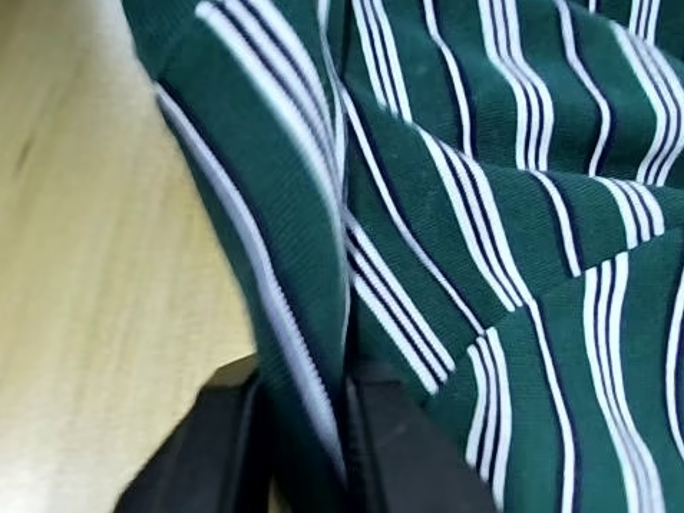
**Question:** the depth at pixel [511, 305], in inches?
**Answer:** Approximately 4.3 inches.

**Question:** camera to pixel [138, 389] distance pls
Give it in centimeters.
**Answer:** I'd estimate 10.5 centimeters.

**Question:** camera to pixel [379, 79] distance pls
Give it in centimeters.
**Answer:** Depth: 14.5 centimeters.

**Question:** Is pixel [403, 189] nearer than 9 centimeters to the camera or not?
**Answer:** No.

